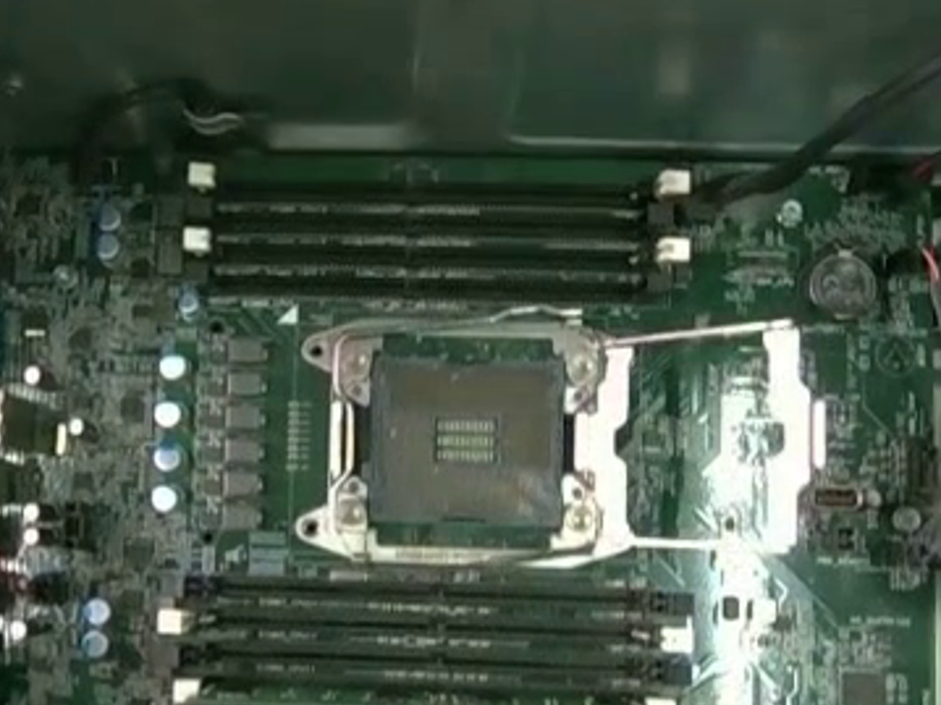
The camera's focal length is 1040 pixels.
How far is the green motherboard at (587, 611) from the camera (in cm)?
31.8
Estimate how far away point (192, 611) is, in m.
0.314
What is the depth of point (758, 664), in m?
0.316
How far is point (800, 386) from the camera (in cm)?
27.0
